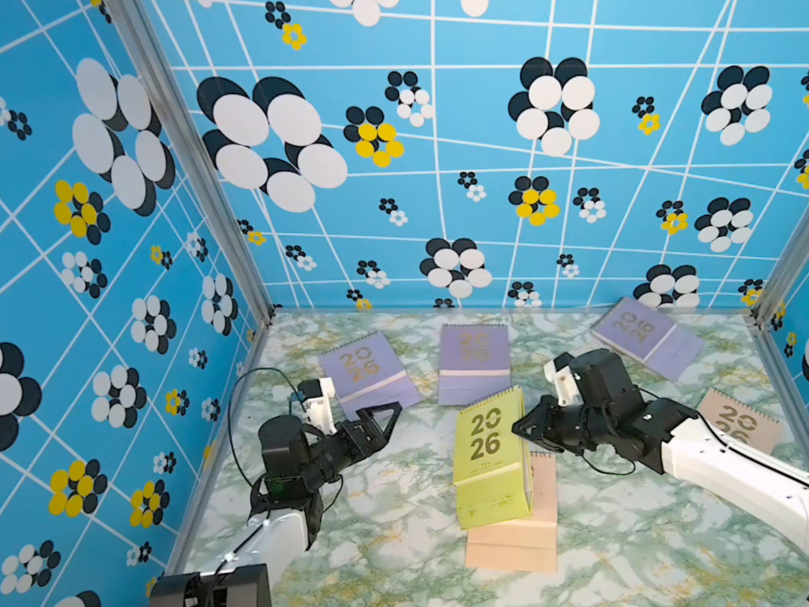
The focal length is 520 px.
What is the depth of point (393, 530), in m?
0.90
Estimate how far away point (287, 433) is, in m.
0.68
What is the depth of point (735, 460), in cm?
53.4
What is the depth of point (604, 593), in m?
0.83
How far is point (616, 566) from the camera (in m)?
0.86
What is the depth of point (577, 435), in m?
0.71
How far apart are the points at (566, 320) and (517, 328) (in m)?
0.12
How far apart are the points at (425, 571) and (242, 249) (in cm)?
76.1
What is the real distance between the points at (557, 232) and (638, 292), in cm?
26.9
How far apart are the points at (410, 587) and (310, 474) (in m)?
0.27
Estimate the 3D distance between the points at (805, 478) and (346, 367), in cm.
86.3
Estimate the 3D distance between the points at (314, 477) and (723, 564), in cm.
67.3
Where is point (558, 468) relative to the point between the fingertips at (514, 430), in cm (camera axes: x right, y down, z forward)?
9.0, 9.0, 13.7
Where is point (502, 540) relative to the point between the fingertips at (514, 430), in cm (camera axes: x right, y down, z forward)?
-1.8, 19.4, 5.2
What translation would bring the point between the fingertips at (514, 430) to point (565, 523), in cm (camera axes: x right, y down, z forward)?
9.4, 17.3, 7.9
